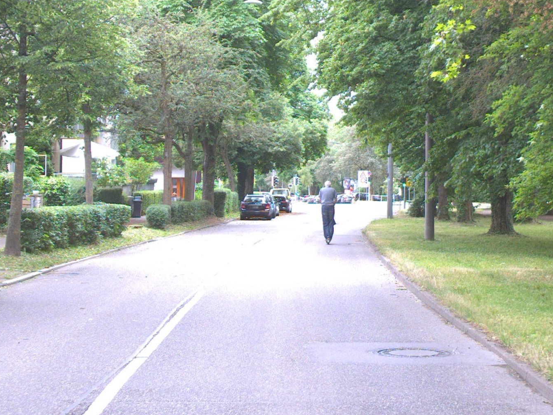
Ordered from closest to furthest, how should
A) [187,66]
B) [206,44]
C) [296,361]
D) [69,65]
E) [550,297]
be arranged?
[296,361], [550,297], [69,65], [206,44], [187,66]

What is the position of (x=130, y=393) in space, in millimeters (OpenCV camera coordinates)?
(-1111, 1398, 10698)

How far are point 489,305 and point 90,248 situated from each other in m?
17.3

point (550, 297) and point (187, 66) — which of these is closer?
point (550, 297)

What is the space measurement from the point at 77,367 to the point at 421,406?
11.2 feet

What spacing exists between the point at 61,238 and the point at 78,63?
4.09 metres

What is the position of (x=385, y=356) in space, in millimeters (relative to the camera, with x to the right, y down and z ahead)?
(1024, 1386, 13224)

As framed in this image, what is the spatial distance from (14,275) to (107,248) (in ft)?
33.1

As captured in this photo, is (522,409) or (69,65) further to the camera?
(69,65)

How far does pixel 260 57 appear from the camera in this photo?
2657 inches

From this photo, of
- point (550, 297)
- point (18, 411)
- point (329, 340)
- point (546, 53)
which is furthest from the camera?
point (546, 53)

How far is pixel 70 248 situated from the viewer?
31834 mm

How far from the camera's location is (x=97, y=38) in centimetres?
2713

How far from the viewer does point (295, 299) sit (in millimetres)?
20325

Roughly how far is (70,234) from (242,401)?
21.2 m

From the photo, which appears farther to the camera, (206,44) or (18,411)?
(206,44)

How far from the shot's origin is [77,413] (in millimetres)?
9725

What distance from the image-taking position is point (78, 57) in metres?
28.9

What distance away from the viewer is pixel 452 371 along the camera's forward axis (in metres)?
12.1

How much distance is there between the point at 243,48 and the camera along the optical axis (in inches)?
2672

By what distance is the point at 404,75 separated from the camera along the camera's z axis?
39.4 meters

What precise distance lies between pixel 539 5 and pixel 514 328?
779cm

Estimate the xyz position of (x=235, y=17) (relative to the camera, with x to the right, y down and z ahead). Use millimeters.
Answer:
(-1926, -8861, 66167)
